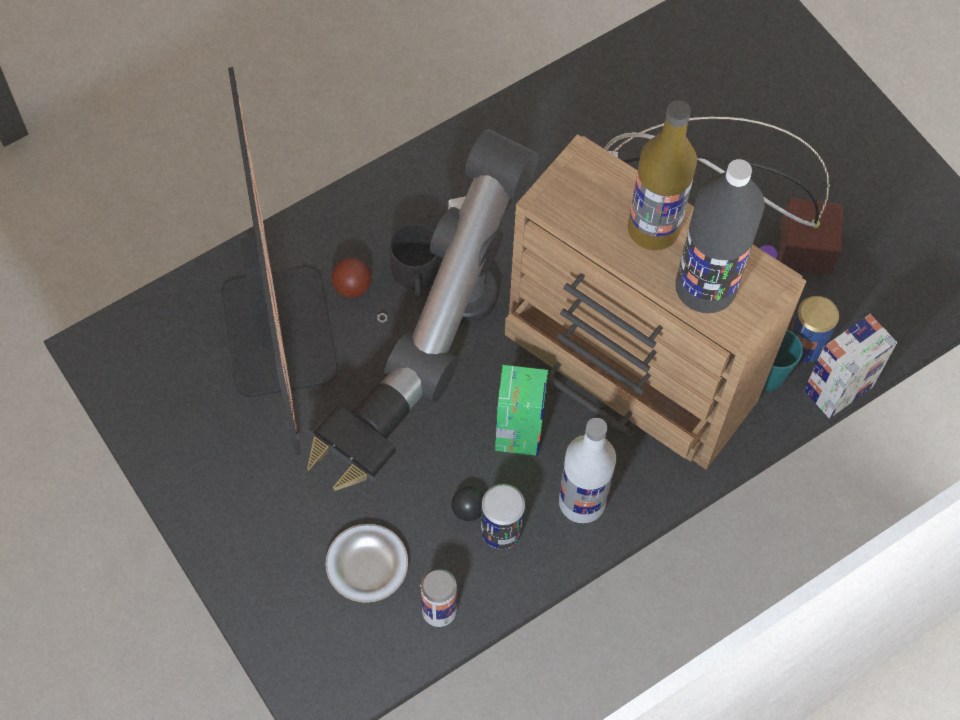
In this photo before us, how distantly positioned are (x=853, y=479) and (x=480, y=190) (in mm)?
1388

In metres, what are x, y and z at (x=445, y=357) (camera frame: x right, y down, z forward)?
(-0.054, -0.004, 2.637)

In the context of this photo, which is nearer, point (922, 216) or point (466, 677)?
point (922, 216)

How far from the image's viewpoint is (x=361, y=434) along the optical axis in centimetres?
258.1

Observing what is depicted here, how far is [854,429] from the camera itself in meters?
3.679

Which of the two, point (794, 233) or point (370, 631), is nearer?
point (370, 631)

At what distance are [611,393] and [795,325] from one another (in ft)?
1.147

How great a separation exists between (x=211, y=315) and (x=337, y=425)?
14.98 inches

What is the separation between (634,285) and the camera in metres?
2.395

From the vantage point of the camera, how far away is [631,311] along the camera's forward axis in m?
2.435

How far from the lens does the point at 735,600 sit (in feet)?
11.512

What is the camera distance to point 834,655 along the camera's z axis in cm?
277.2

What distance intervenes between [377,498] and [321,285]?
1.292 ft

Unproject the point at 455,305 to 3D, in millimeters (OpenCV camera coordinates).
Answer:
(-38, -85, 2634)

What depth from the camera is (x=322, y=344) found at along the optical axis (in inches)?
110.11

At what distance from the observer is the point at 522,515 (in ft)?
8.416

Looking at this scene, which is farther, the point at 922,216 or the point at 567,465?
the point at 922,216
